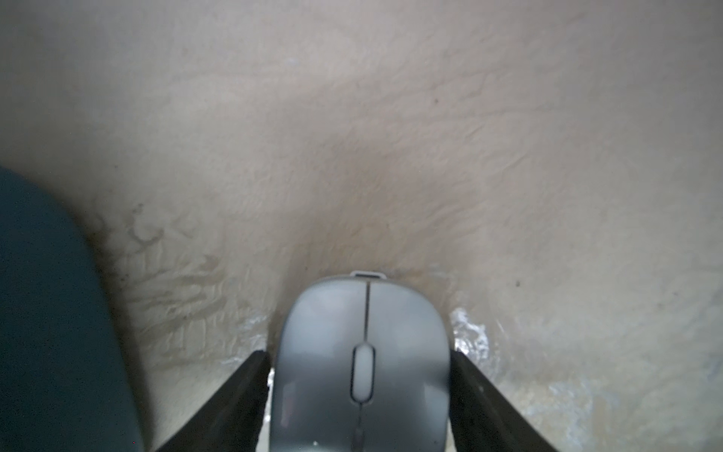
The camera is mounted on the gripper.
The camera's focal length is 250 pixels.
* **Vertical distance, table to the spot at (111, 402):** 1.6 cm.
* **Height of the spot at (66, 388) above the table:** 2.8 cm.
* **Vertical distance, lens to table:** 9.1 cm.
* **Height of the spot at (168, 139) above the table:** 0.0 cm.
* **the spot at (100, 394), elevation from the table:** 1.9 cm.
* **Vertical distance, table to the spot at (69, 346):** 2.4 cm.
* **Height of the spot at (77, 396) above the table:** 2.6 cm.
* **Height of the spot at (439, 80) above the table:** 0.0 cm.
